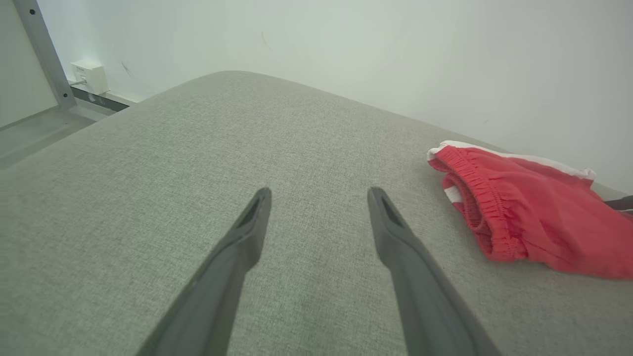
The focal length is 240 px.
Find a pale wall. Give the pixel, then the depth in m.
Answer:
[346, 39], 0.526 m

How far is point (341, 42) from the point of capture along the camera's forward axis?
0.532m

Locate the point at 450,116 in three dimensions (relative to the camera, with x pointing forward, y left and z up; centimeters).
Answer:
(56.7, -32.0, 17.3)

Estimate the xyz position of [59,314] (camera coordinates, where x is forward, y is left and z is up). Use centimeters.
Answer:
(13.1, 15.4, -7.6)

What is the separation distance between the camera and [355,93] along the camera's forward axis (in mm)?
590

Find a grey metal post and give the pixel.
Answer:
[45, 55]

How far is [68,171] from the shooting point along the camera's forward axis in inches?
7.89

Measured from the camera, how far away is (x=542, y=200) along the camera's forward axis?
18.7 cm

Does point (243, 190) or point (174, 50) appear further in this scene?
point (174, 50)

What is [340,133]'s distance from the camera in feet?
0.998

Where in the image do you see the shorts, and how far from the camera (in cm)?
(539, 218), 18.1 cm

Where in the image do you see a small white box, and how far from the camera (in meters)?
(89,76), 0.707 meters

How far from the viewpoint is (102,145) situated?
0.753 ft

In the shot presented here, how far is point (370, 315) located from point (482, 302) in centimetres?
9.0

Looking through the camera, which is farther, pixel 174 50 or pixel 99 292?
pixel 174 50

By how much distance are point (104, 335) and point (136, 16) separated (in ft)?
2.633

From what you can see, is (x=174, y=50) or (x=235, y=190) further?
(x=174, y=50)

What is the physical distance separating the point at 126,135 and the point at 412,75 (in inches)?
21.56

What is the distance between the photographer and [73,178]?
7.68 inches

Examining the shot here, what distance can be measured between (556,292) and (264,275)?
0.791 feet

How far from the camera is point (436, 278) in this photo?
0.213 ft
